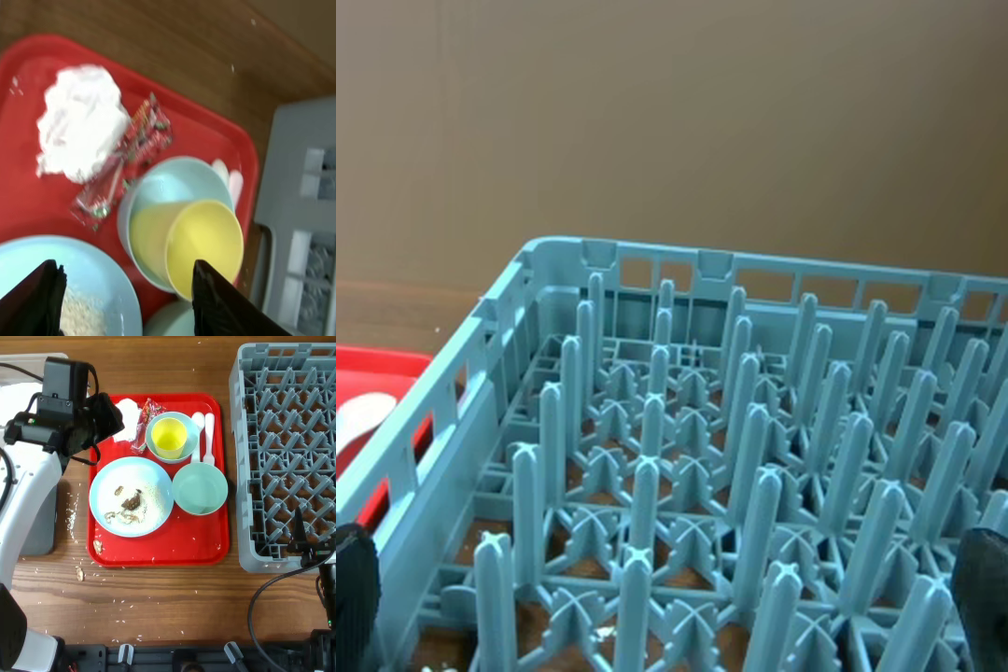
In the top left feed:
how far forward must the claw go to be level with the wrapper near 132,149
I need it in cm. 19.4 centimetres
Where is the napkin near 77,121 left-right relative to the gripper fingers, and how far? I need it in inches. 1.7 inches to the left
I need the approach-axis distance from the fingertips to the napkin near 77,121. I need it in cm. 18.1 centimetres
